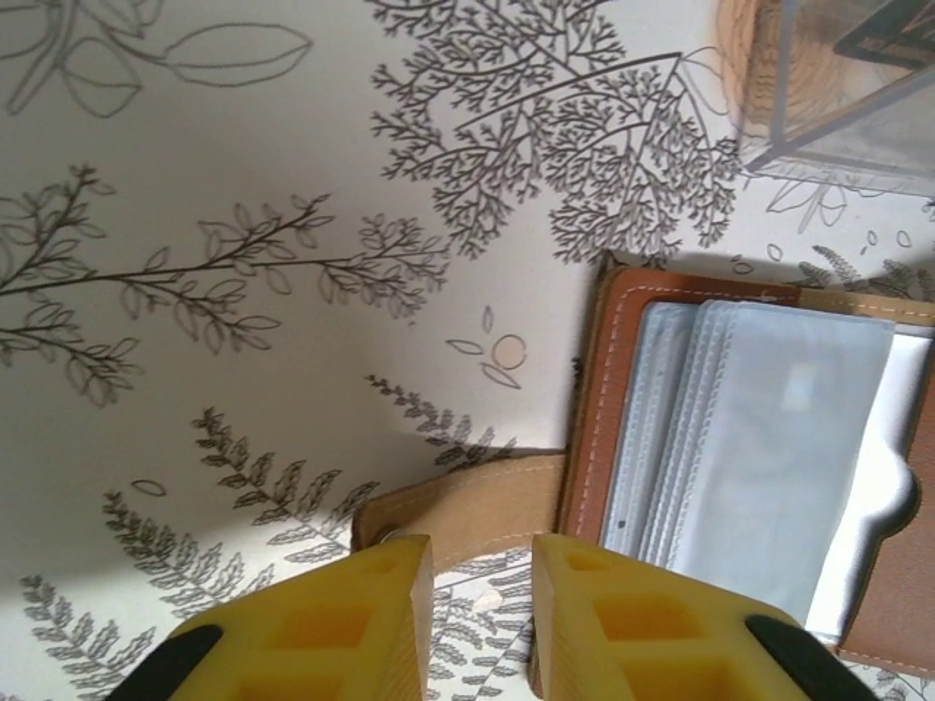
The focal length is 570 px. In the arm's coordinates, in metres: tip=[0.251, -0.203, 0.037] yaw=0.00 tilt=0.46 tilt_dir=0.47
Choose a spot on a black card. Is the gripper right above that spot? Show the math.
Black card: pixel (897, 35)
Going straight down, the gripper lands at: (435, 497)
Error right in the picture ≈ 0.116 m
Error up in the picture ≈ 0.093 m
Picture right, in the arm's axes = (cos(yaw), sin(yaw)) = (cos(0.00), sin(0.00)) = (1.000, 0.000)
Picture up, in the arm's axes = (-sin(yaw), cos(yaw)) = (0.000, 1.000)
Move = error right × picture right + error up × picture up = 0.116 × (1.000, 0.000) + 0.093 × (0.000, 1.000) = (0.116, 0.093) m
Target = tip + move = (0.251, -0.203) + (0.116, 0.093) = (0.367, -0.110) m
Length of the move = √(0.116² + 0.093²) = 0.149 m
Lined up (within 0.02 m)? 0.149 ≥ 0.02, so no
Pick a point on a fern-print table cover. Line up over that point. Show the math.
Fern-print table cover: pixel (307, 232)
Going straight down, the gripper lands at: (435, 497)
Error right in the picture ≈ -0.021 m
Error up in the picture ≈ 0.053 m
Picture right, in the arm's axes = (cos(yaw), sin(yaw)) = (cos(0.00), sin(0.00)) = (1.000, 0.000)
Picture up, in the arm's axes = (-sin(yaw), cos(yaw)) = (0.000, 1.000)
Move = error right × picture right + error up × picture up = -0.021 × (1.000, 0.000) + 0.053 × (0.000, 1.000) = (-0.021, 0.053) m
Target = tip + move = (0.251, -0.203) + (-0.021, 0.053) = (0.230, -0.150) m
Length of the move = √((-0.021)² + 0.053²) = 0.057 m
Lined up before the move (within 0.02 m)? 0.057 ≥ 0.02, so no
